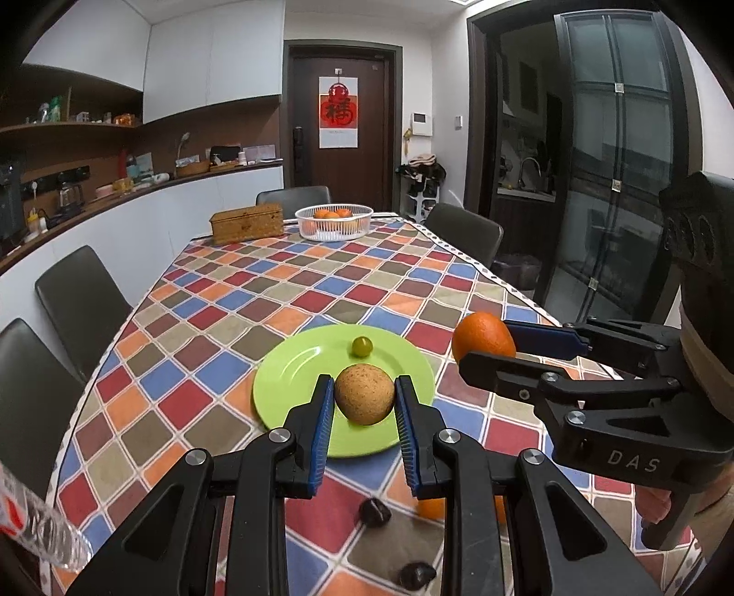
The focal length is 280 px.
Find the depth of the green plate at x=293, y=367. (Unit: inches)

14.3

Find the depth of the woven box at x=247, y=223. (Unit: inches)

33.9

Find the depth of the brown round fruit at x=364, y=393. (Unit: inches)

4.4

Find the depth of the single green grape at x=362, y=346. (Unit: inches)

15.0

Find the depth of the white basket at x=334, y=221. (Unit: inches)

33.3

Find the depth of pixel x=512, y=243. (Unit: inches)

83.5

